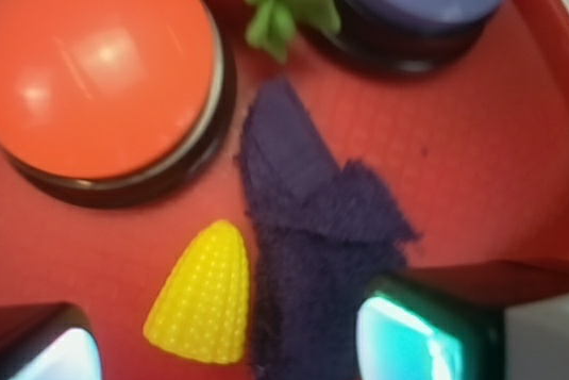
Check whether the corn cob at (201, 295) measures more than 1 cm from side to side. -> yes
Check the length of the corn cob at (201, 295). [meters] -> 0.04
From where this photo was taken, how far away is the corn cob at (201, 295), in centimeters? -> 11
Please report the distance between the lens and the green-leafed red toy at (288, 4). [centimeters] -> 10
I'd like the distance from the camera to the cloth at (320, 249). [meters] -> 0.12
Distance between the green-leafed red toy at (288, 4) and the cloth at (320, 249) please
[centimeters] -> 8
